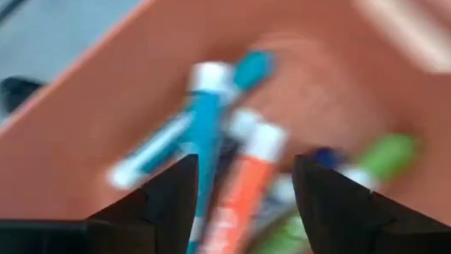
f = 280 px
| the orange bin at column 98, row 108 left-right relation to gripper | Left |
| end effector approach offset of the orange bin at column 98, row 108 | 3.4cm |
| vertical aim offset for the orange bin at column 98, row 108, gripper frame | 1.4cm up |
